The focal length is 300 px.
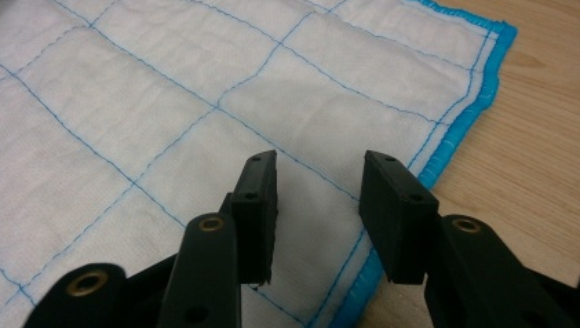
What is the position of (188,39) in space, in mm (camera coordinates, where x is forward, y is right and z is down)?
(158, -54, -66)

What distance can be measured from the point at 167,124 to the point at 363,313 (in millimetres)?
107

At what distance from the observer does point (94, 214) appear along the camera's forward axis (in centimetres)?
11.3

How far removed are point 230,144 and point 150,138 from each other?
0.115ft

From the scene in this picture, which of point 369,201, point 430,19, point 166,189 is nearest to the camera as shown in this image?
point 369,201

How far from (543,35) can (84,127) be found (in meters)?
0.23

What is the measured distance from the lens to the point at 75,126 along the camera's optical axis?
0.13 metres

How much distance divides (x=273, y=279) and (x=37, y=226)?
0.09 metres

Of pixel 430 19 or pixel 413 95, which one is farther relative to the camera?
pixel 430 19

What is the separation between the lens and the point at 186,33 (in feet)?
0.53

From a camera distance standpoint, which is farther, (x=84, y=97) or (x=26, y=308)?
(x=84, y=97)

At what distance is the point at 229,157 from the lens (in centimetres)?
12.3

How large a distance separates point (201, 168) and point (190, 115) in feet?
0.09

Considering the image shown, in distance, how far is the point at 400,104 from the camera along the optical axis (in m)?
0.14

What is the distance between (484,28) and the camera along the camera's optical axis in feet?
0.53

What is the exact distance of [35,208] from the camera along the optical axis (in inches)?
4.51

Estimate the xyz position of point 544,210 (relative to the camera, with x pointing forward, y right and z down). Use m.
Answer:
(0.111, 0.095, 0.017)

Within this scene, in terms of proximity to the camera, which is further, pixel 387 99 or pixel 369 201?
pixel 387 99

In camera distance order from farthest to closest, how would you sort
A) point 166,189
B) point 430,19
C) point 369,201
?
point 430,19 > point 166,189 > point 369,201

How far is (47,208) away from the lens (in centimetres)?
11.4

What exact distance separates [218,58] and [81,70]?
67mm

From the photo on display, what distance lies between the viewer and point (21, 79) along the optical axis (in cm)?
14.7

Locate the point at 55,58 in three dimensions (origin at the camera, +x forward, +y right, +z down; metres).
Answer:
(0.152, -0.120, -0.054)
